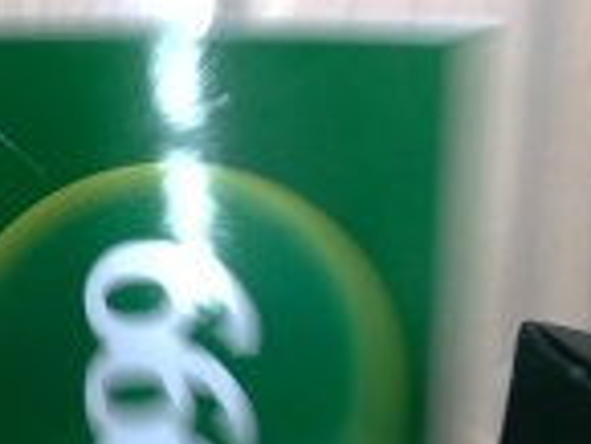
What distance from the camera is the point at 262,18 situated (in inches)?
7.91

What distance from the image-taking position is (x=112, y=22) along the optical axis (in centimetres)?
19.1

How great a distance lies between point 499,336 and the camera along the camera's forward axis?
0.22 meters

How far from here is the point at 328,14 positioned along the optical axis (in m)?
0.20

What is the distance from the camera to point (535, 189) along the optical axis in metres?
0.22

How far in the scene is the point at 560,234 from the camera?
0.23 meters

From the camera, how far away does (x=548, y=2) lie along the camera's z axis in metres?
0.22

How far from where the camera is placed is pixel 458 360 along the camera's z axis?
0.22 metres
